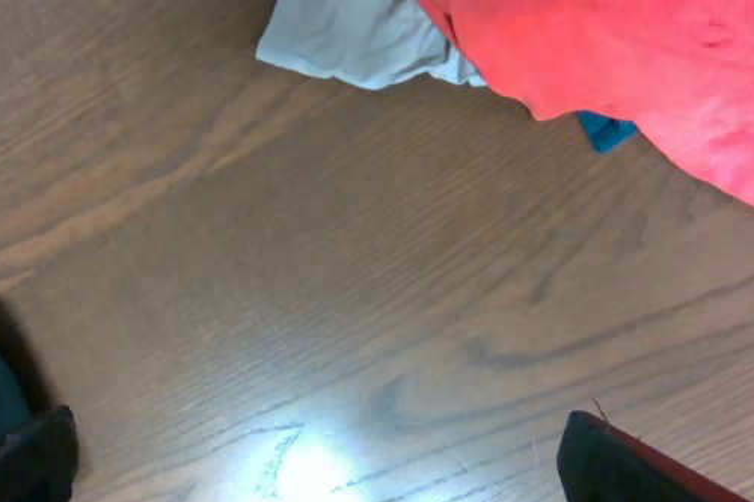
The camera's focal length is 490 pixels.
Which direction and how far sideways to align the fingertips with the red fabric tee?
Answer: The left-right offset of the red fabric tee with respect to the end effector is 7.7 inches right.
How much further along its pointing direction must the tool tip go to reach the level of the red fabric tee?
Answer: The red fabric tee lies ahead of the gripper tips, along the gripper axis, by 8.3 inches.
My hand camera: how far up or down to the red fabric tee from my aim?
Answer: The vertical component of the red fabric tee's offset from the gripper axis, in the wrist image, is 2.4 inches up.
